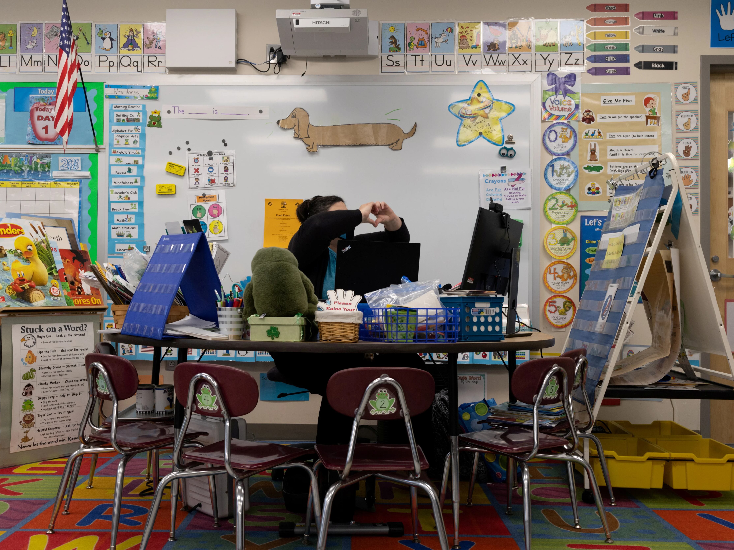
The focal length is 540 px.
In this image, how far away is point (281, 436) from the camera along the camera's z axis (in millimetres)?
3365

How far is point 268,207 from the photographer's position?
339 cm

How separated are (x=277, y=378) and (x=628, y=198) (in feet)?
6.38

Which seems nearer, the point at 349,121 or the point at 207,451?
the point at 207,451

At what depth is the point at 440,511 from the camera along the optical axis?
1530 mm

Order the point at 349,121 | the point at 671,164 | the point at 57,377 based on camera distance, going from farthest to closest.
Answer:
the point at 349,121
the point at 57,377
the point at 671,164

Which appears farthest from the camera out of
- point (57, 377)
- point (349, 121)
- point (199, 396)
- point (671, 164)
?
point (349, 121)

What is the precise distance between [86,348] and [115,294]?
122 cm

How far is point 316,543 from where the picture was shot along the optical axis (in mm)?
1870

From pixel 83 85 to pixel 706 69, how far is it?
12.5 ft

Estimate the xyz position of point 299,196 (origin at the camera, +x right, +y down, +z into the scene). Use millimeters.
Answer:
(-423, -493, 3383)

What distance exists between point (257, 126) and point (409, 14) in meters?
1.19

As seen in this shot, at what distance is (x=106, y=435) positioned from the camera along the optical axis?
1861 millimetres

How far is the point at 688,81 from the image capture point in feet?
10.8

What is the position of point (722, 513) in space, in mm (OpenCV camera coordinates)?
(1435, 962, 2194)

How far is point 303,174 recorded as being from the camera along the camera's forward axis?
3.39 m

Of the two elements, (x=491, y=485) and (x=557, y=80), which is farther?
(x=557, y=80)

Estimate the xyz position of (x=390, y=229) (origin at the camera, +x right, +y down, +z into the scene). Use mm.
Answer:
(114, -220, 2592)

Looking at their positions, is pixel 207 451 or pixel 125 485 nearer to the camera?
pixel 207 451

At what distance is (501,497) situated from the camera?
236cm

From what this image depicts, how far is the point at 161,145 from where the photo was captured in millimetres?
3407

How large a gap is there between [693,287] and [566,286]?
91cm

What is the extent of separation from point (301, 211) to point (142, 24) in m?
1.82
